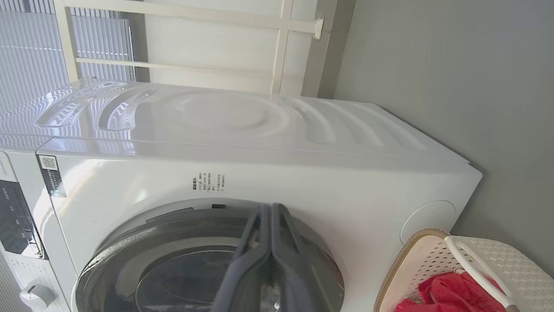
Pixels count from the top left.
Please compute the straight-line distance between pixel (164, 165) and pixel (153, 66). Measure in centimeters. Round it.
86 cm.

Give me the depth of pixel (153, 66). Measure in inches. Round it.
41 in.

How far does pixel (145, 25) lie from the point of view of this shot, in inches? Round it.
39 in.

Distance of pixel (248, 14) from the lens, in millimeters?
1008 mm.

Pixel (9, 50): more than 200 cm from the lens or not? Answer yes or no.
No.

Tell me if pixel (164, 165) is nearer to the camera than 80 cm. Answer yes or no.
Yes.

